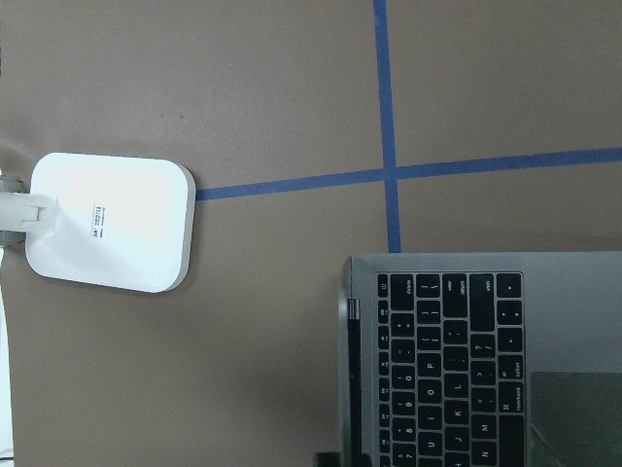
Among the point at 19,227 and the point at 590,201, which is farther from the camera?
the point at 19,227

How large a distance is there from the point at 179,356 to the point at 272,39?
29.5cm

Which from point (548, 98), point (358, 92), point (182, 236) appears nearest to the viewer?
point (548, 98)

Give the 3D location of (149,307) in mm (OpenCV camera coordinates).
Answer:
(-151, 68, 422)

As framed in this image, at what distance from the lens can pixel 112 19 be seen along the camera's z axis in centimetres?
43.7

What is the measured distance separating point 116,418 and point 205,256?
7.15 inches

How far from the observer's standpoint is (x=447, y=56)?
0.35 m

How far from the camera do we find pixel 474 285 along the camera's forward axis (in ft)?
1.10

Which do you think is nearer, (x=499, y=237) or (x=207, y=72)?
(x=499, y=237)

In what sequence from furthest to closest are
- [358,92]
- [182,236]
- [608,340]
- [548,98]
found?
1. [182,236]
2. [358,92]
3. [548,98]
4. [608,340]

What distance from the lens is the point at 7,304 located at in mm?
465

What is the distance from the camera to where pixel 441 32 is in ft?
1.17

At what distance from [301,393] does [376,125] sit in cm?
23.1

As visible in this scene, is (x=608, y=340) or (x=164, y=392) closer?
(x=608, y=340)

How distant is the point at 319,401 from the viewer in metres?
0.38

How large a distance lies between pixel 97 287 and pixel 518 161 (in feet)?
1.28

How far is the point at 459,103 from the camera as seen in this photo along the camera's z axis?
35.1 cm

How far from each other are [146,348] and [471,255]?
30.1 centimetres

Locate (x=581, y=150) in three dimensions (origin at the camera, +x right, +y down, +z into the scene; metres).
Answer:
(0.197, -0.062, 0.328)

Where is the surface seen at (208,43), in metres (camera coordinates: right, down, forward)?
(-0.093, -0.174, 0.410)

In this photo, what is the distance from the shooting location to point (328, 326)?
14.78 inches

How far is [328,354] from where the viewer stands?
375 mm

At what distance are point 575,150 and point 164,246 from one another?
1.119ft
